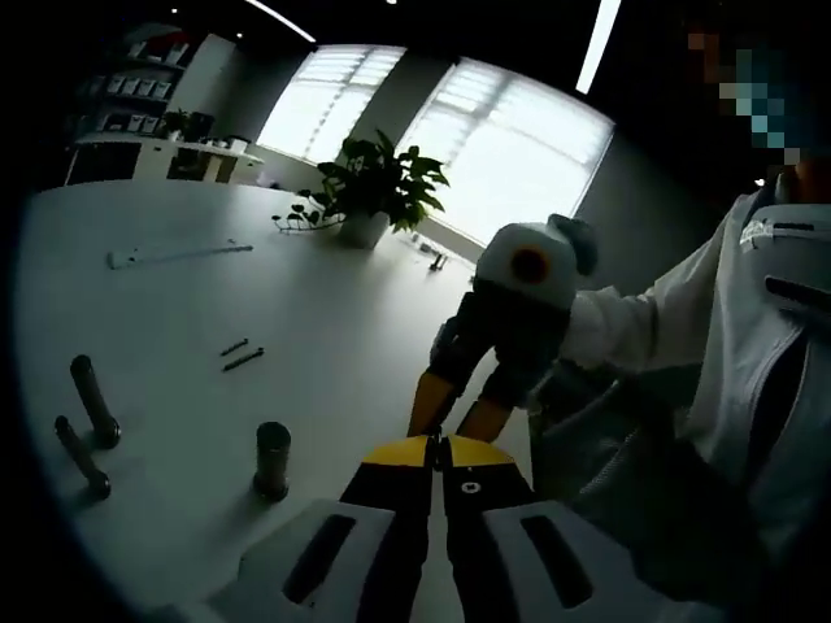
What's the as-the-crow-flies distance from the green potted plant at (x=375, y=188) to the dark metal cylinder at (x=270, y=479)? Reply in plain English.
The segment joining the green potted plant at (x=375, y=188) and the dark metal cylinder at (x=270, y=479) has a length of 76.0 cm.
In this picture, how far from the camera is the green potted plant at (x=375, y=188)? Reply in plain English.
The camera sees the green potted plant at (x=375, y=188) at a depth of 71.8 cm.
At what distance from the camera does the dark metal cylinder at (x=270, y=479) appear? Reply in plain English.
From the lens, the dark metal cylinder at (x=270, y=479) is about 12.2 cm away.
